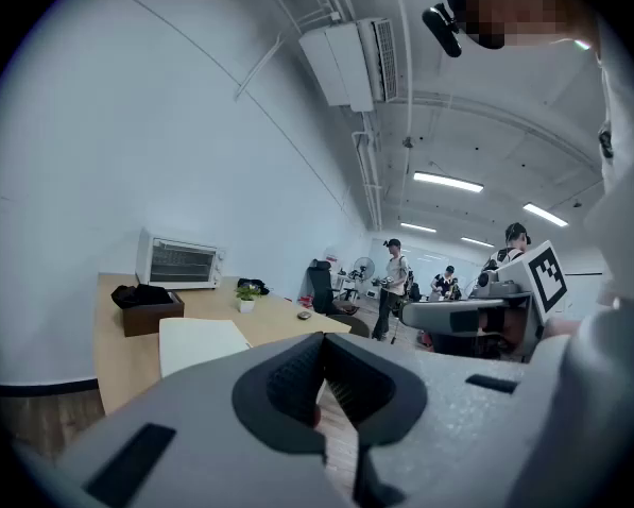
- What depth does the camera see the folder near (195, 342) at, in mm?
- 326mm
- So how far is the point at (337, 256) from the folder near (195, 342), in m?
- 2.927m
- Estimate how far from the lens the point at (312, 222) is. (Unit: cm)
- 224.5cm
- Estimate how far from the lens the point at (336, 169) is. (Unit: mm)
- 2448mm
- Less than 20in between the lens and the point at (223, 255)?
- no
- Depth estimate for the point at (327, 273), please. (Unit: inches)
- 105.8in
